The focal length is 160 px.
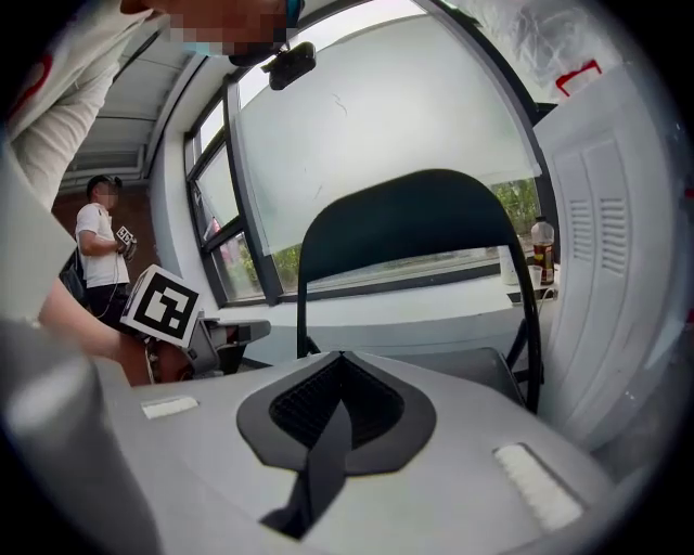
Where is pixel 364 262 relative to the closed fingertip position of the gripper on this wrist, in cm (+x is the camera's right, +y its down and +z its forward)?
(4.0, -7.4, 20.1)

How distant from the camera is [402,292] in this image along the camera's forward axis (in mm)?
727

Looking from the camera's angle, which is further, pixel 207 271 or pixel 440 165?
pixel 207 271

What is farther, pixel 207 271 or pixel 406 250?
pixel 207 271

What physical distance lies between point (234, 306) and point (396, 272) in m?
1.423

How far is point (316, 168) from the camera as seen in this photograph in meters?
0.796

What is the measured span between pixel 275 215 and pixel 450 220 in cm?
101.9

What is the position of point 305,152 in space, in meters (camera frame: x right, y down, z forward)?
(-0.236, -0.686, 0.788)

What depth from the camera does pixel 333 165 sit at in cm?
75.9

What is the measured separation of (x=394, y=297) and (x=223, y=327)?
0.643 m

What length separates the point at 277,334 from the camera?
75.5 centimetres

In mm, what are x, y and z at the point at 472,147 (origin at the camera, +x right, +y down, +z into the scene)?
(549, -554, 510)

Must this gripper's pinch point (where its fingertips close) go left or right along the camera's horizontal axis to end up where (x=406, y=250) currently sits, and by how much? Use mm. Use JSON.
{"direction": "right", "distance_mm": 109}

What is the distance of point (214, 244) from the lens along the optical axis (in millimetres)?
1252

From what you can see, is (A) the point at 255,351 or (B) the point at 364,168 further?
(A) the point at 255,351

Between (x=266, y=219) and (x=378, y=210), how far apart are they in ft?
3.220

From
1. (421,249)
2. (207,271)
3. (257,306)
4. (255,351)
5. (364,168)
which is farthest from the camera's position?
(207,271)

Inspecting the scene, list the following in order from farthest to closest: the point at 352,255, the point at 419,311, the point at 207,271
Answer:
the point at 207,271, the point at 419,311, the point at 352,255

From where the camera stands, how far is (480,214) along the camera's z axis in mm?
210

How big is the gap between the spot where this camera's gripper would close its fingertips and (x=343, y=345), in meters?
0.550

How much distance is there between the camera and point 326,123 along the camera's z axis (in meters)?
0.693

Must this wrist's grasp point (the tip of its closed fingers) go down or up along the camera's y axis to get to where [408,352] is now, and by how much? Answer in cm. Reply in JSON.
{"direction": "down", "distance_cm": 21.7}

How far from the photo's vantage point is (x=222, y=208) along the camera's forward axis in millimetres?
1218

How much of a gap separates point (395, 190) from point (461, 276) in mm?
561

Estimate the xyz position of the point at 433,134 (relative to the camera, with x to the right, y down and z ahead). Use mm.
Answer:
(384, -621, 553)

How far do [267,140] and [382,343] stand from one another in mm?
1333

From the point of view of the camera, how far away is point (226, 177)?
3.569 ft
